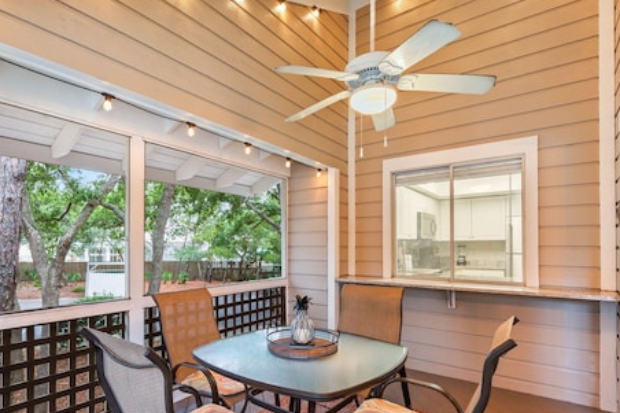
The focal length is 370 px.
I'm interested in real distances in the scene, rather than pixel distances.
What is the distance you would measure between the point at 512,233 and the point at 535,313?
30.8 inches

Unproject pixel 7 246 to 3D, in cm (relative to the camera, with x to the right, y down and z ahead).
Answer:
(-203, 26, 225)

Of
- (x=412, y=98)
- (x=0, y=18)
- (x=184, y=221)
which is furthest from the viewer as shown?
(x=412, y=98)

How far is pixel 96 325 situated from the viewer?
2631mm

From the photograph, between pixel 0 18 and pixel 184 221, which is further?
pixel 184 221

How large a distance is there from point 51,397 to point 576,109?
4860mm

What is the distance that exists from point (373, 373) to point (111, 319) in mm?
2040

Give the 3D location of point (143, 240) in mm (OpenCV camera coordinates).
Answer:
(-1364, 283, 2863)

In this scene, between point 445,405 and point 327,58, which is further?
point 327,58

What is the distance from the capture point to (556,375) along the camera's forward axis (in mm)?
3573

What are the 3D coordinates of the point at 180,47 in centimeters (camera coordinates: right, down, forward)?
(-99, -118, 280)

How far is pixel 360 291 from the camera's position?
3427mm

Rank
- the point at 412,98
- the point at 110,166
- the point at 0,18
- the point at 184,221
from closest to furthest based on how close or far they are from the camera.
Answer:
the point at 0,18, the point at 110,166, the point at 184,221, the point at 412,98

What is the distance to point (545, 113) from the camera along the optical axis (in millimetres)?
3818

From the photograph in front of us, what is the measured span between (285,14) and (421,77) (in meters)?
2.14

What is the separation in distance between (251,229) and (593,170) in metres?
3.32

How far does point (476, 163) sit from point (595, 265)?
1373 millimetres

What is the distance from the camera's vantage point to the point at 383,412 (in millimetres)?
2041

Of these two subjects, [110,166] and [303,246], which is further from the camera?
[303,246]

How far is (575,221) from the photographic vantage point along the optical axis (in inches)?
143

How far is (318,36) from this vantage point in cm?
446

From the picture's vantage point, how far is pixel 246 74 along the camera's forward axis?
11.2 feet

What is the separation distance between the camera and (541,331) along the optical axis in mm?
3684
